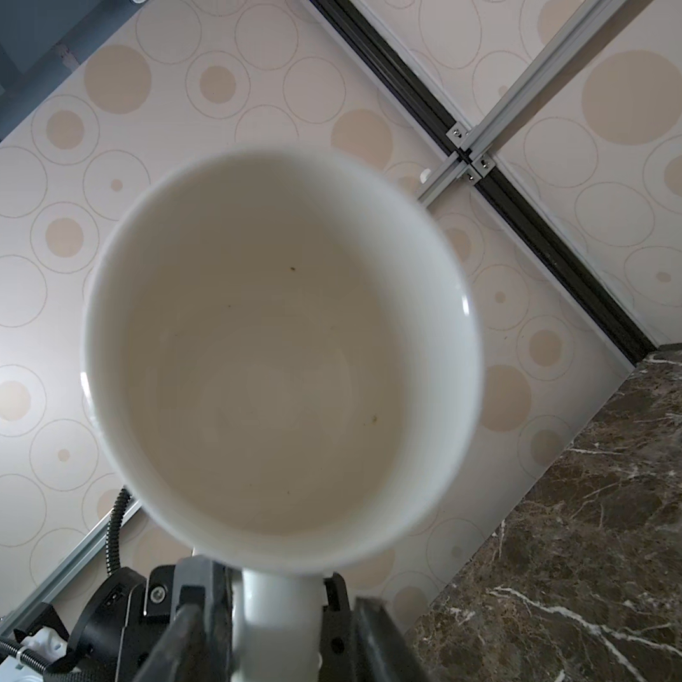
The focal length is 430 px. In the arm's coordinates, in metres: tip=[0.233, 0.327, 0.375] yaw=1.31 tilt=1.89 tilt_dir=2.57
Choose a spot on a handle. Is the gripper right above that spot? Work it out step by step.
Handle: pixel (275, 602)
Spot straight below the gripper: (276, 621)
Offset right in the picture ≈ 0.004 m
Offset up in the picture ≈ -0.004 m
Picture right, in the arm's axes = (cos(yaw), sin(yaw)) = (cos(1.31), sin(1.31)) = (0.258, 0.966)
Picture up, in the arm's axes = (-sin(yaw), cos(yaw)) = (-0.966, 0.258)
Move = offset right × picture right + offset up × picture up = 0.004 × (0.258, 0.966) + (-0.004) × (-0.966, 0.258) = (0.005, 0.003) m
New position = tip + move = (0.233, 0.327) + (0.005, 0.003) = (0.238, 0.330) m
Length of the move = √(0.005² + 0.003²) = 0.006 m
Lined up (within 0.02 m)? 0.006 < 0.02, so yes
